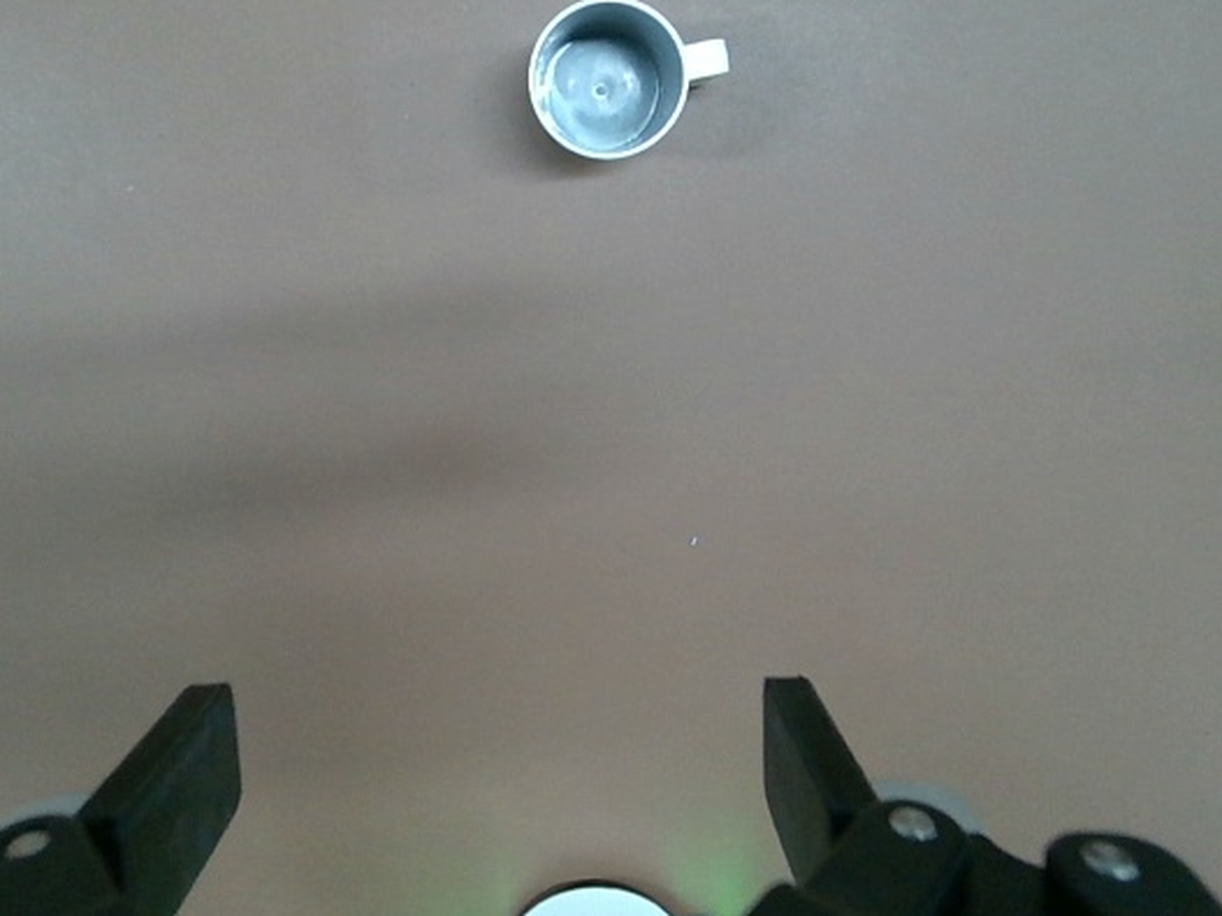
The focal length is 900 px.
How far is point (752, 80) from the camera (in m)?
0.558
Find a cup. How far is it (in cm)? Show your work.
Position in the image: (615, 73)
Edge pixels: (551, 133), (666, 18)
Span in the image = √((666 - 551)² + (133 - 18)²) = 163 px
Actual span ≈ 9.9 cm
Distance = focal length × actual span / span in the image = 900 × 9.9 / 163 = 54.7 cm
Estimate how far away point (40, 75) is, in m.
0.558
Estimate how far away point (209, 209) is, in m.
0.577
